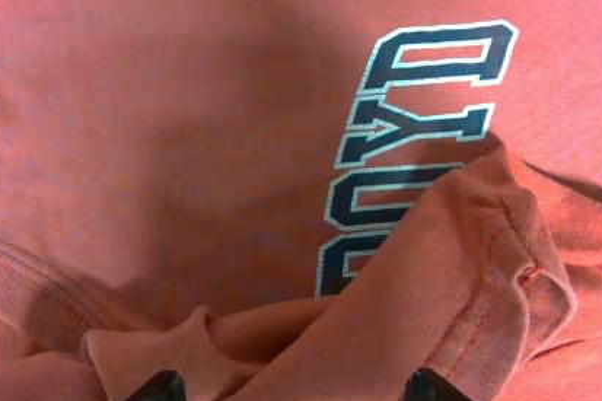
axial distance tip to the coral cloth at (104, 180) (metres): 0.064
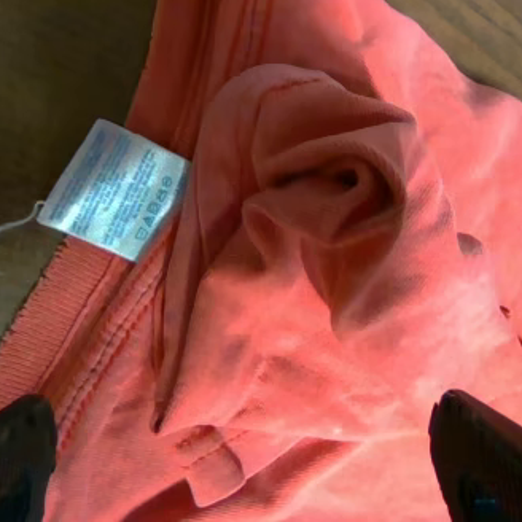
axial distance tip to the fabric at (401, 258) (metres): 0.050
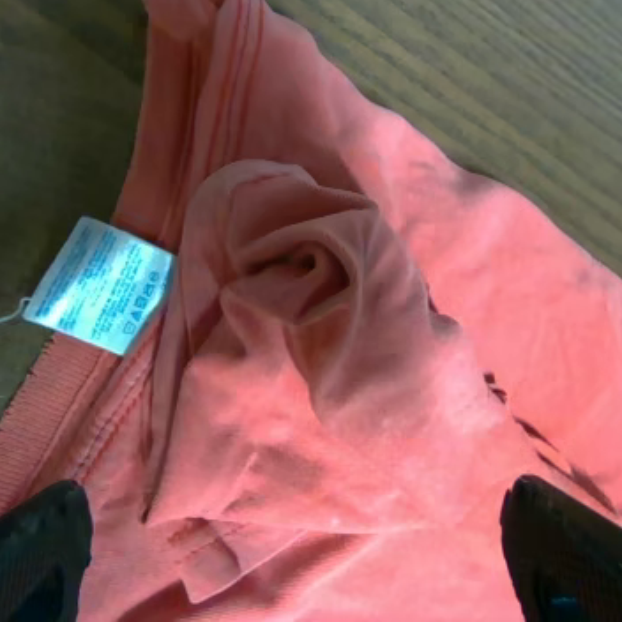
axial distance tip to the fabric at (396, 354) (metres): 0.055
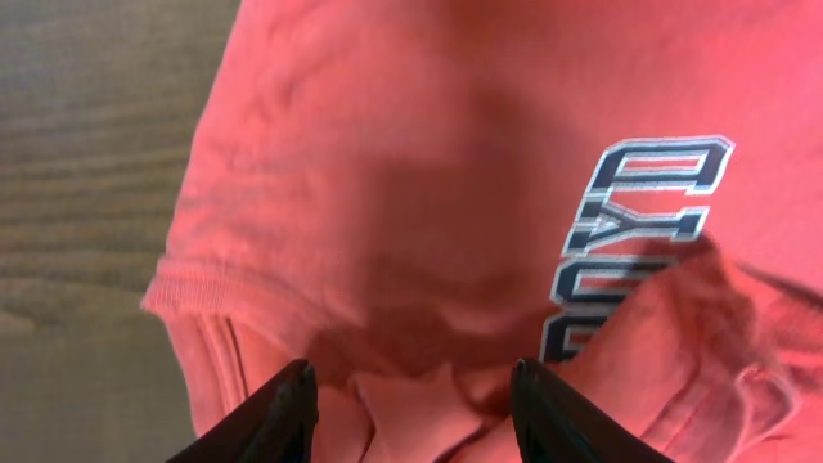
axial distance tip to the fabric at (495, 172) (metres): 0.082
